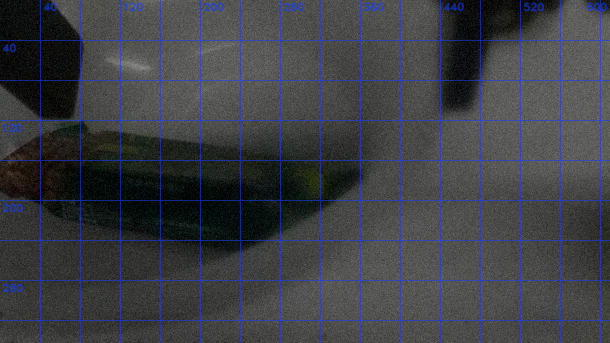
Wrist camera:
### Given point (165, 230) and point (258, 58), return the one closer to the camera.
Point (165, 230)

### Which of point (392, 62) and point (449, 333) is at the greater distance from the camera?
Point (392, 62)

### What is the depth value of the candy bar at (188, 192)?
23.7 centimetres

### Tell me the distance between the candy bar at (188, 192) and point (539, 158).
13.7 centimetres

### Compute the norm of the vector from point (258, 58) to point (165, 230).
10.2 centimetres

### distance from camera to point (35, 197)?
26.0 centimetres

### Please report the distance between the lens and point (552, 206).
25.0 centimetres

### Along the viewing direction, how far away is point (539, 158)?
26.1 centimetres

